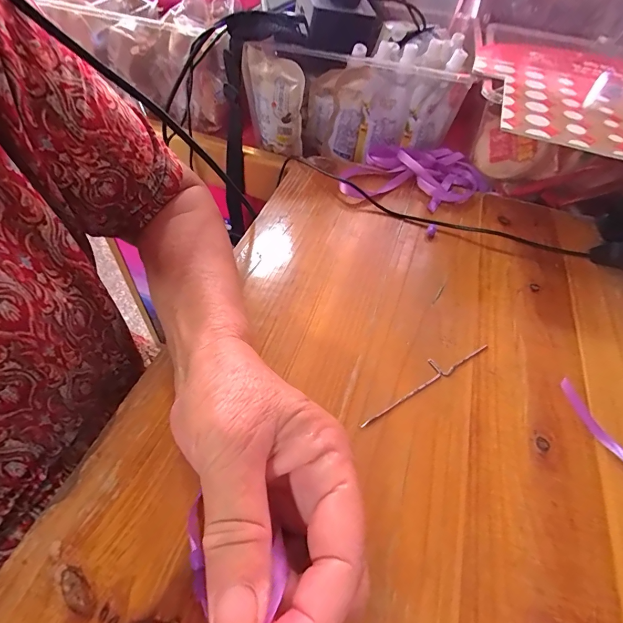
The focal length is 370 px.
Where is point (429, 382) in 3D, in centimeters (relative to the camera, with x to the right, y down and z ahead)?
(8.5, 5.1, 26.5)

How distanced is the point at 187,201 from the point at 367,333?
17.5cm

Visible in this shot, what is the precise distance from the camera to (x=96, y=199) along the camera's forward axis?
0.817 feet

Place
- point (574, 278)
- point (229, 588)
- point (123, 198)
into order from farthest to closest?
point (574, 278)
point (123, 198)
point (229, 588)

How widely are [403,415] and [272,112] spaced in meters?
0.43

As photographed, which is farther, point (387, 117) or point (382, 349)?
point (387, 117)

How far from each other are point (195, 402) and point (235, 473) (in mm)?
35

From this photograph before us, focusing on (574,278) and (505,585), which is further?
(574,278)

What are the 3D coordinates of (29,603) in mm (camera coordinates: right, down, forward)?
(-136, 141, 178)

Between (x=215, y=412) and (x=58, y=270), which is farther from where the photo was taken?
(x=58, y=270)

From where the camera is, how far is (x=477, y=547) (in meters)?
0.20

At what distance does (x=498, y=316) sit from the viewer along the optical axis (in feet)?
1.03

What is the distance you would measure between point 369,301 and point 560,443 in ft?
0.54

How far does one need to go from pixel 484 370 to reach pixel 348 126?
1.190 ft

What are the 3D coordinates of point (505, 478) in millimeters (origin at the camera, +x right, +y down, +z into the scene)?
(118, 102, 226)

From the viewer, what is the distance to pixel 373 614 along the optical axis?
0.18 metres

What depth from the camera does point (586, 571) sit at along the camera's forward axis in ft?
0.65

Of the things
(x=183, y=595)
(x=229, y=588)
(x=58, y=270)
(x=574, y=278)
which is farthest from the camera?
(x=574, y=278)

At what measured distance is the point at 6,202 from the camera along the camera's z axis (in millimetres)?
193

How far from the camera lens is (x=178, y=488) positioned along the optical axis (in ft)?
0.70

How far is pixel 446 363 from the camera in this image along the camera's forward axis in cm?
27.5

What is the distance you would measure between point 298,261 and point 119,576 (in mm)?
247

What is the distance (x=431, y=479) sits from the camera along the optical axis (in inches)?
8.85
